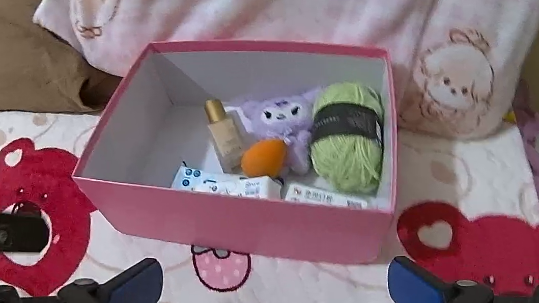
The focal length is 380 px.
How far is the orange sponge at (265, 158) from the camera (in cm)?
39.7
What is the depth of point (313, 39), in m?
0.440
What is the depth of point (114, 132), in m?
0.385
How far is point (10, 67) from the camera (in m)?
0.508
